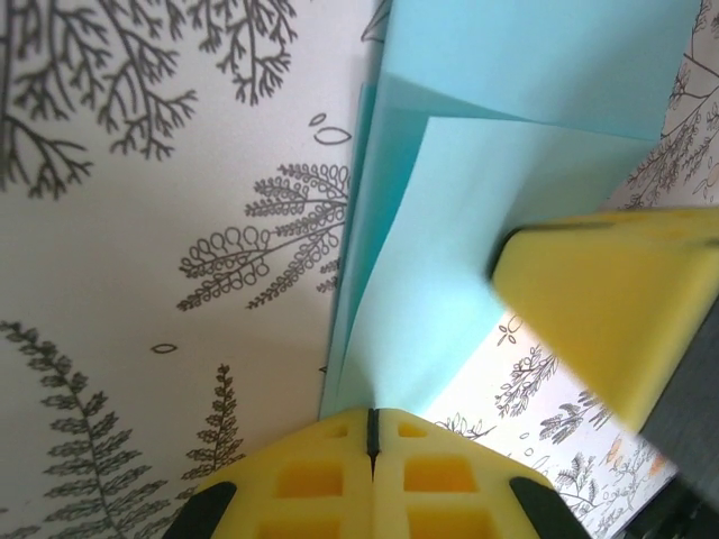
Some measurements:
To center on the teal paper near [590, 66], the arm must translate right.
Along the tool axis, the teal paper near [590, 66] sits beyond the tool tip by 3.3 centimeters.
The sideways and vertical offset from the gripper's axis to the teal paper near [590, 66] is 4.7 centimeters right and 7.1 centimeters up.
